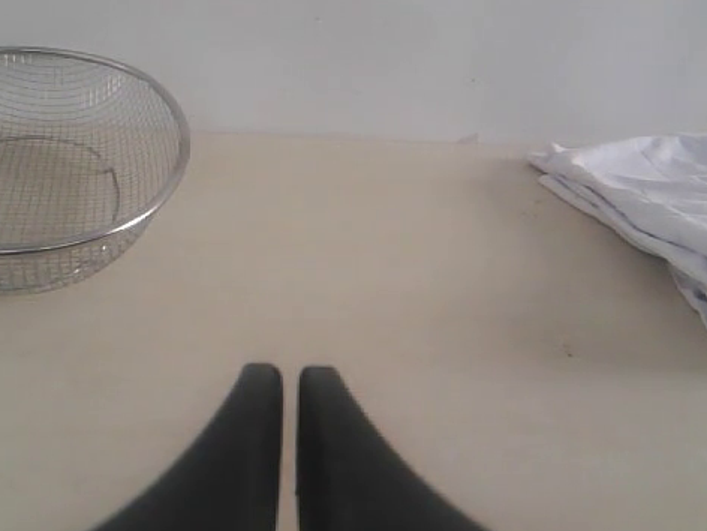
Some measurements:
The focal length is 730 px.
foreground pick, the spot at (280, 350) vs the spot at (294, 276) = spot at (280, 350)
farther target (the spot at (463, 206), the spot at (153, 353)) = spot at (463, 206)
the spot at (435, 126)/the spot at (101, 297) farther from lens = spot at (435, 126)
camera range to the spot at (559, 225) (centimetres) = 65
